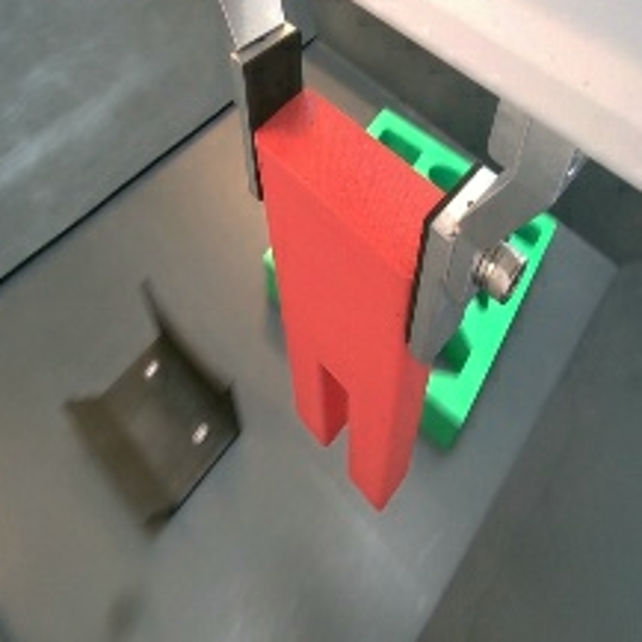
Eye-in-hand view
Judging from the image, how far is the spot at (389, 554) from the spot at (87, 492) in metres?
approx. 0.275 meters
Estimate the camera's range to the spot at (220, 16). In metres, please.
approx. 0.628 meters
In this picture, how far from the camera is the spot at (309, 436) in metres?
approx. 0.445 meters
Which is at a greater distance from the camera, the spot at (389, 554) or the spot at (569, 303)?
the spot at (569, 303)
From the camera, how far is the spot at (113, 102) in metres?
approx. 0.562 meters
